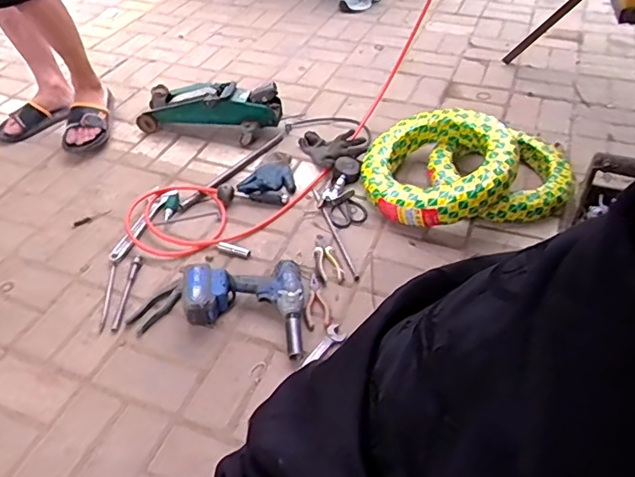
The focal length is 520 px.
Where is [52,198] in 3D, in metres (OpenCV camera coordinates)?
(-0.697, -0.106, 1.381)

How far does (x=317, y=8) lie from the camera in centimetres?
244.6

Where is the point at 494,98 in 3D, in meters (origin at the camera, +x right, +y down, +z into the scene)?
(0.628, -0.495, 1.859)

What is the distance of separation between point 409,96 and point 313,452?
5.439 ft

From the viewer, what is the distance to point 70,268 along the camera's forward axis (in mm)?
1193

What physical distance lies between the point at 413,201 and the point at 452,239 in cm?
13.5

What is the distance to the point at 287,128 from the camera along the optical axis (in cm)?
163.2

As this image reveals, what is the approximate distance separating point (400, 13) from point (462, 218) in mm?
1564

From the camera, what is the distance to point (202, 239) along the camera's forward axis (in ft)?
4.18

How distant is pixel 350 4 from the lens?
2500mm

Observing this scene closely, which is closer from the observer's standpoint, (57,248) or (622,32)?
(57,248)

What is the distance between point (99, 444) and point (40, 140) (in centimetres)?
110.4

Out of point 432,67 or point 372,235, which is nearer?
point 372,235

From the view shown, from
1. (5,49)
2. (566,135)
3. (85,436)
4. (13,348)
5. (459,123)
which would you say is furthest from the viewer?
(5,49)

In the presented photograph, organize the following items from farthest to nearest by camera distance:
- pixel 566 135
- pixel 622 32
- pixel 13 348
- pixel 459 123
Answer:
pixel 622 32 > pixel 566 135 > pixel 459 123 > pixel 13 348

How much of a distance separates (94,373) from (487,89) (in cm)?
157.3

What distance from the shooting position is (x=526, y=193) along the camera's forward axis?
1267mm

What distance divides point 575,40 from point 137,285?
2.08 metres

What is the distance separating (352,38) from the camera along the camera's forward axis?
86.15 inches

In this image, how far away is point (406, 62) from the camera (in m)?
1.98

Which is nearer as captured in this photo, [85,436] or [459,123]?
[85,436]

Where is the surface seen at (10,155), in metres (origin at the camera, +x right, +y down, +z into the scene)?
(-0.909, -0.245, 1.552)

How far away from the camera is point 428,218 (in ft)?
4.01
